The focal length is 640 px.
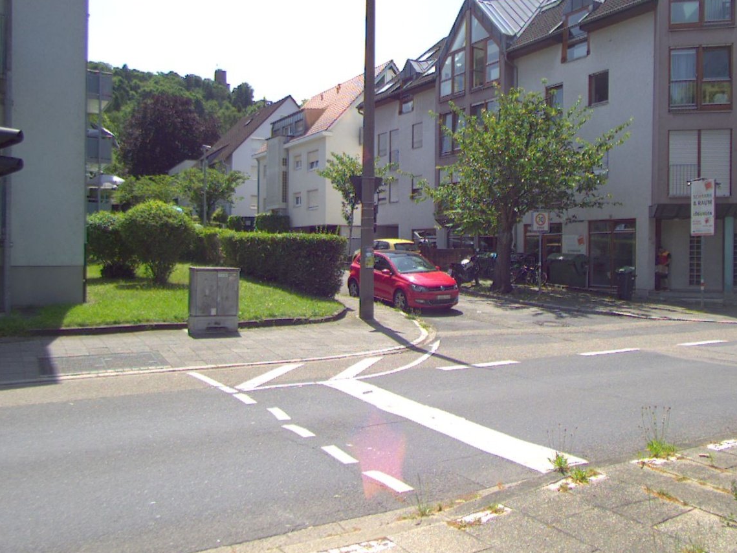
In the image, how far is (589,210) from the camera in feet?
82.6

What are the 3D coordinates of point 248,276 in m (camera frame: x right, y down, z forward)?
(-3.57, 0.00, 19.06)

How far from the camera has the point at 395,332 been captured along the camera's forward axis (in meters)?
12.6

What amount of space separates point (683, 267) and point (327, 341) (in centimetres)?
1786

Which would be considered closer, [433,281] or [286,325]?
[286,325]

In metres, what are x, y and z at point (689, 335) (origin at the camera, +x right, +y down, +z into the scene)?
(6.53, 1.15, 12.95)

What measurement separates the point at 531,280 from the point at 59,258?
650 inches

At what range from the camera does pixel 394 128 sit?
3662 cm

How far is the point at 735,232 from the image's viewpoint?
23432 millimetres

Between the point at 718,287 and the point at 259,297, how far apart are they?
1687cm

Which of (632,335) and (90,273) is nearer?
(632,335)

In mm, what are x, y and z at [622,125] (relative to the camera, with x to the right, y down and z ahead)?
(9614, -5467, 23806)

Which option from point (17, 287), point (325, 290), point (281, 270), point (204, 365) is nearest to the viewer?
point (204, 365)

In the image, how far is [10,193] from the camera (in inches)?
491

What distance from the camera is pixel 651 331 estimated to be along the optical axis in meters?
13.8

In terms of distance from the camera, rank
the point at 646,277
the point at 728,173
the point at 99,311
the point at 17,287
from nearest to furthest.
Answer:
the point at 99,311, the point at 17,287, the point at 728,173, the point at 646,277

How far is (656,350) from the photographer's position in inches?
417

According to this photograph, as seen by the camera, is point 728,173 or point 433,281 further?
point 728,173

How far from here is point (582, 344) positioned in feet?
37.0

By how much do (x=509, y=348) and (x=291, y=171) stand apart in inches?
1587

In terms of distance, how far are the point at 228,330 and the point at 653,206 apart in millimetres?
16883

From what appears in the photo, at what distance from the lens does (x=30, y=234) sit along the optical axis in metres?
12.7

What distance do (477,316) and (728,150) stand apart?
40.6 feet
